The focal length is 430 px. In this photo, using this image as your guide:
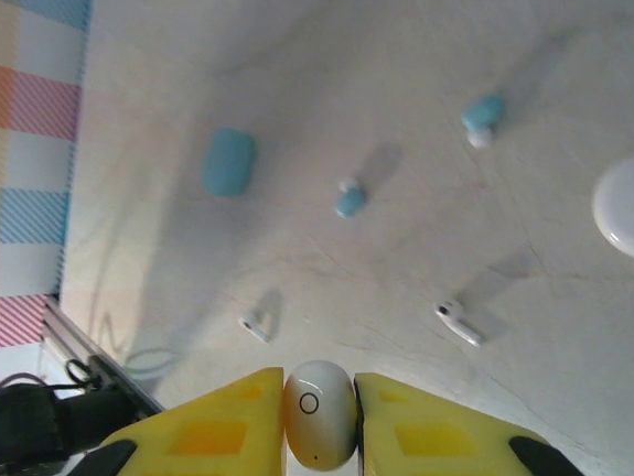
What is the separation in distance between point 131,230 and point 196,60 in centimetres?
21.9

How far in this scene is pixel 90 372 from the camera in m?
0.56

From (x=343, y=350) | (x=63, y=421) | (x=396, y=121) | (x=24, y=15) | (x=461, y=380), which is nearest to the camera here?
(x=461, y=380)

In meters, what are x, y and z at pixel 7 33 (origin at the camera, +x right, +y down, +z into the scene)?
(-0.445, -0.294, 0.608)

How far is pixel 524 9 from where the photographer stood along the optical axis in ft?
0.75

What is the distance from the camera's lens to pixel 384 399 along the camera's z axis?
77 mm

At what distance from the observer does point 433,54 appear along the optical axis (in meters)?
0.26

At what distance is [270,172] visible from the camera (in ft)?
1.18

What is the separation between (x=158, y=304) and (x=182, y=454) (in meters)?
0.44

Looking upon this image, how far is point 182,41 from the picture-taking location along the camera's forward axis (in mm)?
455

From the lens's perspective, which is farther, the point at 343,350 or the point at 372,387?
the point at 343,350

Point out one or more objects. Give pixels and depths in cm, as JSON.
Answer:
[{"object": "white earbud", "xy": [320, 425], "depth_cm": 7.9}]

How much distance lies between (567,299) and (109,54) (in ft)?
2.01

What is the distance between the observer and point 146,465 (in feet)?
0.19

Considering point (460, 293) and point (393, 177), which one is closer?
point (460, 293)

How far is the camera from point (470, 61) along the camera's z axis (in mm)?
248

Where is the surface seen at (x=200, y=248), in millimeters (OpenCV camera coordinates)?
(-115, 10, 425)

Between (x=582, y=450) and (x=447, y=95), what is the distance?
0.20m
